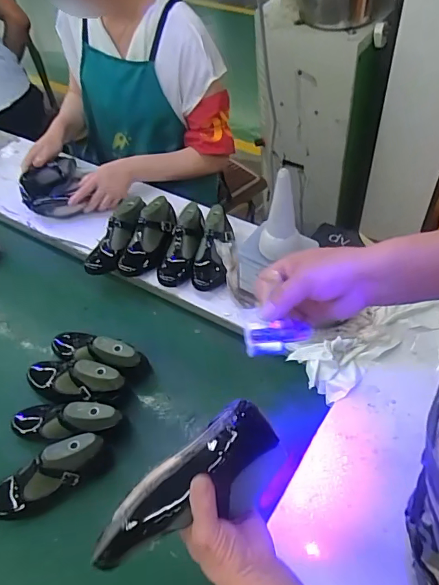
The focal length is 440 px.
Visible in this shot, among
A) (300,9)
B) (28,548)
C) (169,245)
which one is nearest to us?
(28,548)

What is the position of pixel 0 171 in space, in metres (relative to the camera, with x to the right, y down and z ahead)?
(-0.579, -0.316, 1.267)

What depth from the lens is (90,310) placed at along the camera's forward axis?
94.2 centimetres

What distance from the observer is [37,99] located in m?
1.835

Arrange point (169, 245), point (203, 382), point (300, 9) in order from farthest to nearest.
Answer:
point (300, 9)
point (169, 245)
point (203, 382)

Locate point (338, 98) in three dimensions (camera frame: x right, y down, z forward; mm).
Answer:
(418, -659, 1547)

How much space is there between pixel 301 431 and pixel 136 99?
2.732ft

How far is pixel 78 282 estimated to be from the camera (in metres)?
1.015

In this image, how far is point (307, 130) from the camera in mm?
1660

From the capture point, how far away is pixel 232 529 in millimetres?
425

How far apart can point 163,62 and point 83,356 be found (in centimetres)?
67.5

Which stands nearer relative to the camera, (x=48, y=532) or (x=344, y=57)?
(x=48, y=532)

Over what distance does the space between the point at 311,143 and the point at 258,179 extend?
32.4 centimetres

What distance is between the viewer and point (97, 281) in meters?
1.010

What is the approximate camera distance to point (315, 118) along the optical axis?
5.300ft

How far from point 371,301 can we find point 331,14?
135.6 cm

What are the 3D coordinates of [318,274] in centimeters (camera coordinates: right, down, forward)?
(9.8, -1.5, 42.5)

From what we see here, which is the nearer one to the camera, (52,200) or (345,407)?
(345,407)

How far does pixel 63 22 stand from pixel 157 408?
0.975 meters

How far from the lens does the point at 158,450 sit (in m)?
0.721

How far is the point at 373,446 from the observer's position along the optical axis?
0.627m

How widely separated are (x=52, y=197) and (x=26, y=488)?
25.81 inches

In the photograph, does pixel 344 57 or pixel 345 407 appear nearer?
pixel 345 407
